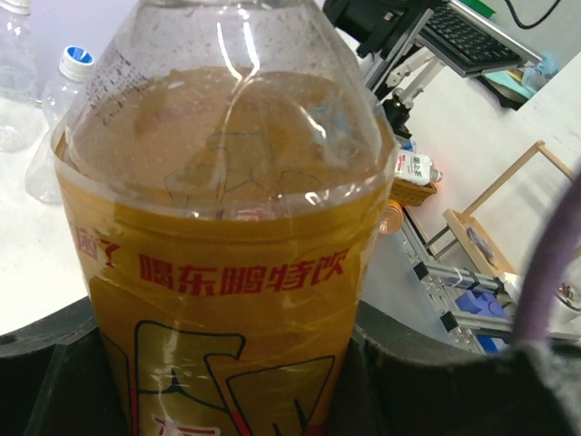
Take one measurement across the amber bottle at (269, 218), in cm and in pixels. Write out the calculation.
Real size ≈ 5.2 cm
Endpoints: (67, 218), (379, 218)
Size in the image = 379 - 67 = 312 px
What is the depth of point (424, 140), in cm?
265.6
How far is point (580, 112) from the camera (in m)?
1.921
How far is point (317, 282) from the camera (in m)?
0.064
